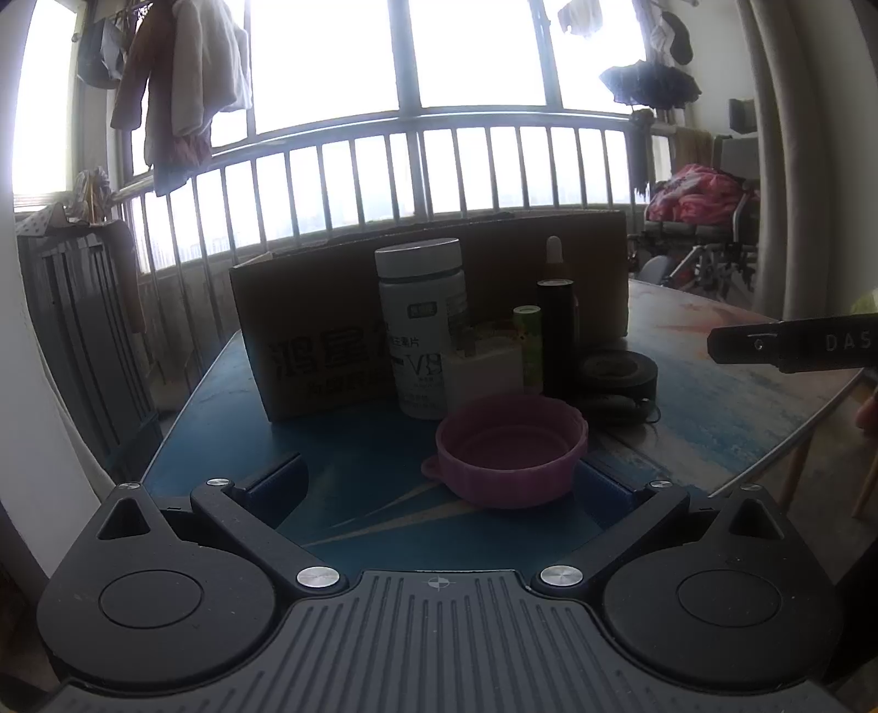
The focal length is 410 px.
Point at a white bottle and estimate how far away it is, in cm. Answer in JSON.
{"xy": [422, 286], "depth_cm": 21.8}
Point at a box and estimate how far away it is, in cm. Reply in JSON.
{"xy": [309, 305], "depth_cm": 26.2}
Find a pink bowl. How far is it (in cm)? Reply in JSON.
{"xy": [507, 451], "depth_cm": 19.7}
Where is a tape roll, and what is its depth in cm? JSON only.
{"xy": [620, 372], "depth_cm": 22.1}
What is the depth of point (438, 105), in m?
1.723
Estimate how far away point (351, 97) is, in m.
1.673
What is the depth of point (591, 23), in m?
1.089
